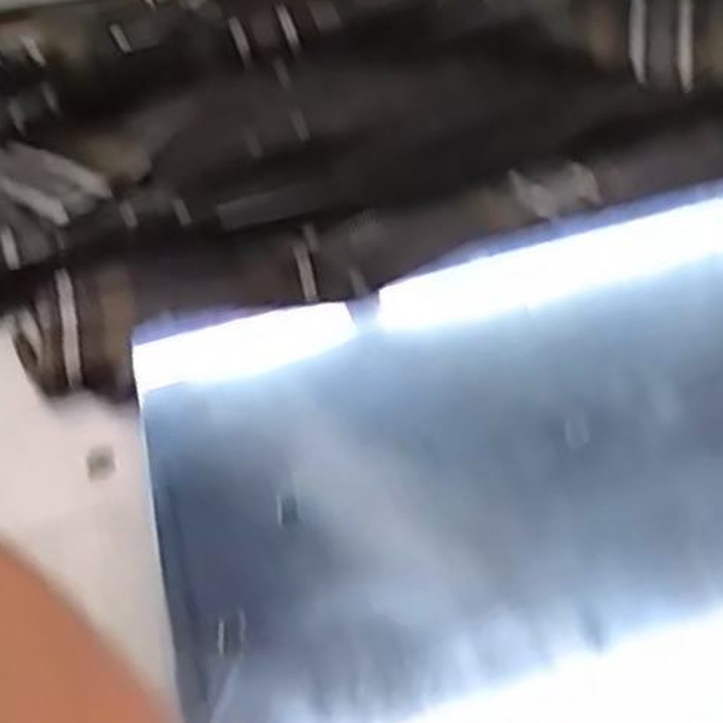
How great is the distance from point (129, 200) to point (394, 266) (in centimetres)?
14.2

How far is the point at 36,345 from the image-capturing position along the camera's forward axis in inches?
19.24

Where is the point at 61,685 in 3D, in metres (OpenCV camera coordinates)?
(-0.089, 0.097, 0.302)

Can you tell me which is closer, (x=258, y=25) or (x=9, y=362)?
(x=9, y=362)

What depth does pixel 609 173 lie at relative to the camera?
0.538 metres

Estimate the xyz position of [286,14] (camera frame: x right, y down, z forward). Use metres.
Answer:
(-0.038, -0.184, 0.527)

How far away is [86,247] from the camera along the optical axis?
1.712 feet

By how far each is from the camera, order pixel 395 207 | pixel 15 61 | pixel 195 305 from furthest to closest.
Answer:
pixel 15 61 > pixel 395 207 > pixel 195 305

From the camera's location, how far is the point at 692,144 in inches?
21.05

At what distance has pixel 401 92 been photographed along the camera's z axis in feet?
1.743

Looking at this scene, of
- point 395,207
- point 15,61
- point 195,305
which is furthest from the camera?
point 15,61

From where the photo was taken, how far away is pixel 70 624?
30.8cm

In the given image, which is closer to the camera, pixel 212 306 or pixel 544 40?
pixel 212 306

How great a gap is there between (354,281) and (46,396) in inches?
6.06

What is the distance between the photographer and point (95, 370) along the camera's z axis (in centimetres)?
46.1

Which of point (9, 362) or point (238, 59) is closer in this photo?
point (9, 362)

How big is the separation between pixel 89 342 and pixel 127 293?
2.9 centimetres

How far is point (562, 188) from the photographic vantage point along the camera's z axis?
0.509 metres

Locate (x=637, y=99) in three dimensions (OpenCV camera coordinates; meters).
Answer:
(0.153, -0.144, 0.522)

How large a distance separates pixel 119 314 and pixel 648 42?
1.039 feet

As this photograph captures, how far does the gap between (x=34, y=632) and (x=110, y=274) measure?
0.219m

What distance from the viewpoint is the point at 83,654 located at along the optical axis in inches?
12.01

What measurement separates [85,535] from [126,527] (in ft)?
0.065
